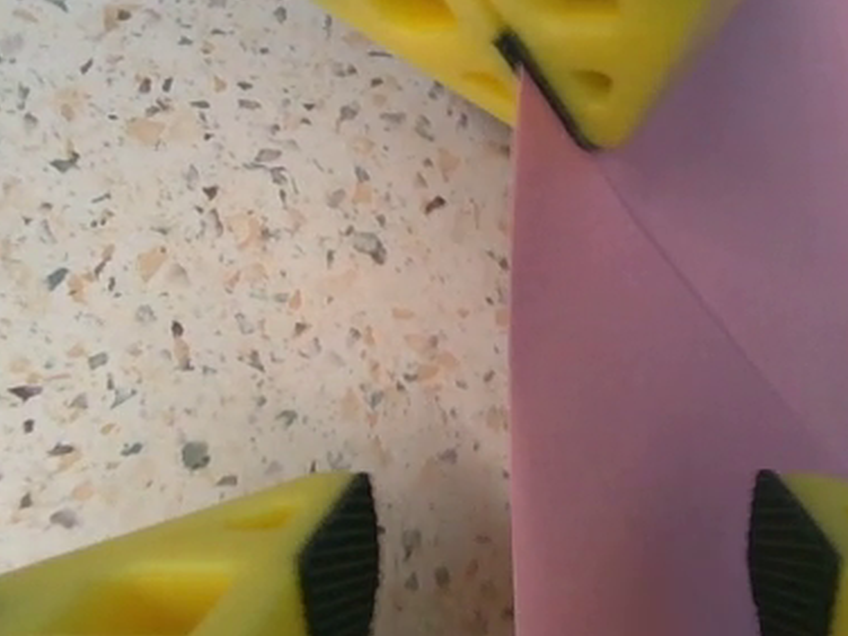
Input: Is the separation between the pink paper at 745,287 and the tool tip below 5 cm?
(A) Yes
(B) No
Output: B
